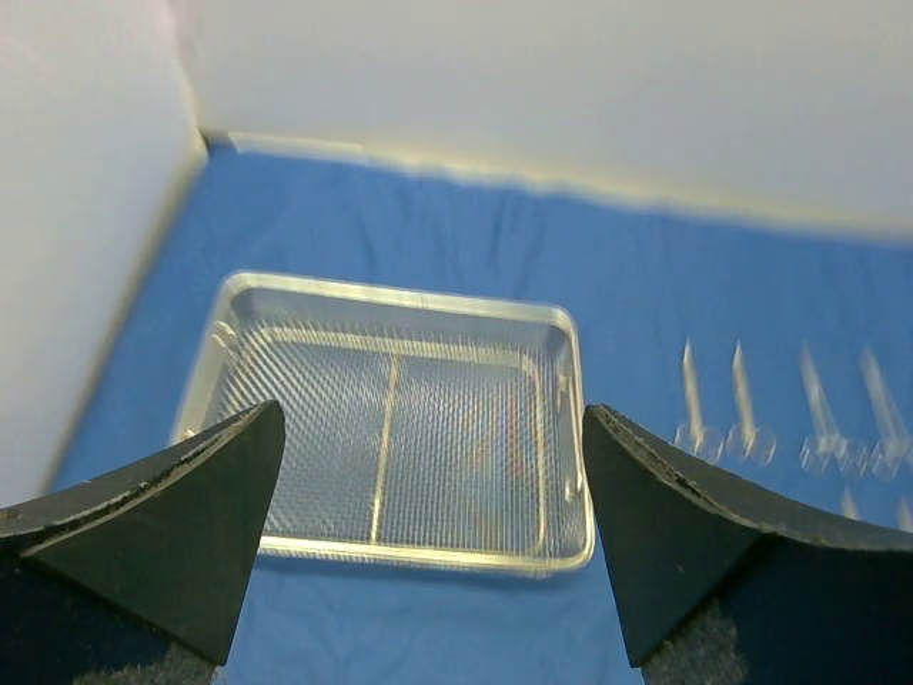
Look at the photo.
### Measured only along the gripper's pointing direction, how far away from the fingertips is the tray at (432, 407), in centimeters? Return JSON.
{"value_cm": 23.4}

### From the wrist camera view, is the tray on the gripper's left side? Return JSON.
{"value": true}

